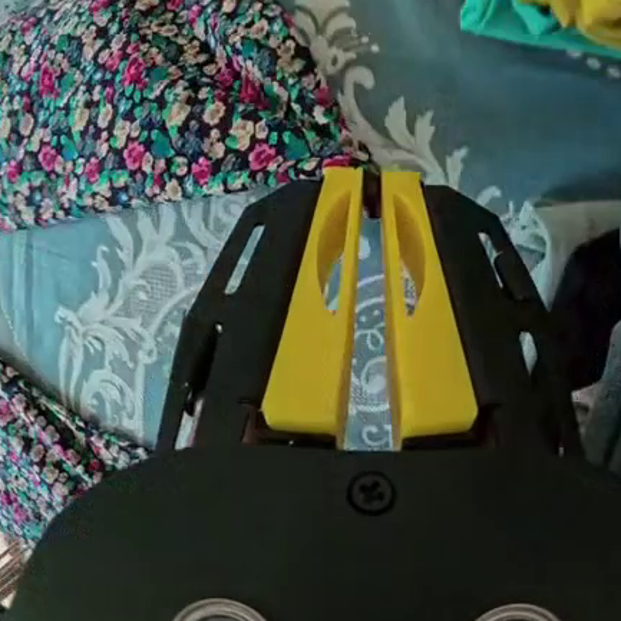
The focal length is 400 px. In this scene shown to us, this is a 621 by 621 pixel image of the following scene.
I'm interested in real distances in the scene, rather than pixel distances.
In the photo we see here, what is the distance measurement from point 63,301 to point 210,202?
0.141 meters

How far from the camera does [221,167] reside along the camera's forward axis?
8.99 inches

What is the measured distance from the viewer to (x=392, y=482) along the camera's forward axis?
0.180 feet

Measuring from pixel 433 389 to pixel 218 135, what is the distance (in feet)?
0.684

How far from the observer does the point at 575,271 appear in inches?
6.01

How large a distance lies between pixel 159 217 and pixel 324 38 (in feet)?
0.525

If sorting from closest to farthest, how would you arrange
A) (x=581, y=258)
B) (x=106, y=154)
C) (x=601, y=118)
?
(x=581, y=258) → (x=601, y=118) → (x=106, y=154)

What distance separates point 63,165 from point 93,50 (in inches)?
3.37

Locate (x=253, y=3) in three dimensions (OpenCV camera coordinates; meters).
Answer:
(-0.044, -0.189, 0.204)

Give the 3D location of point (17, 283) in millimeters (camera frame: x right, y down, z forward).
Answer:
(-236, -5, 286)

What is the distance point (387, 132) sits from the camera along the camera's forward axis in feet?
0.721

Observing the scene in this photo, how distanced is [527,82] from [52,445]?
0.429 metres

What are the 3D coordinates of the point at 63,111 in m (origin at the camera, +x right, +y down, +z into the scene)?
(-0.188, -0.129, 0.243)

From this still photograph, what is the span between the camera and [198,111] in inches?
8.78

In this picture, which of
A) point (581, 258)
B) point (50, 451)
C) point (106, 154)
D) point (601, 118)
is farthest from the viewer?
point (50, 451)

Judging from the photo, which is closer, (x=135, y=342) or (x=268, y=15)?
(x=268, y=15)

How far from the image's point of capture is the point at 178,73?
0.736 feet

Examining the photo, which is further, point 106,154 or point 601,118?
point 106,154

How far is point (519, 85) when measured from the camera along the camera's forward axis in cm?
19.9

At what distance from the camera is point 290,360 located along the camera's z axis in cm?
7.5

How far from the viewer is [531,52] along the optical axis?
0.193m

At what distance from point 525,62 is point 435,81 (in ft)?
0.211

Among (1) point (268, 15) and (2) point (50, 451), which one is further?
(2) point (50, 451)
